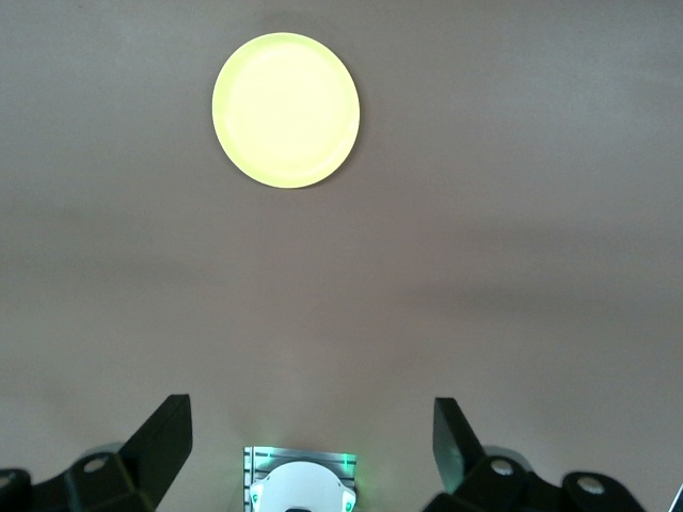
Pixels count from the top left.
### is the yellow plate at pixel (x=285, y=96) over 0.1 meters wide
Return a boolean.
true

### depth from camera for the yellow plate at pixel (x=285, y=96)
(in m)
0.520

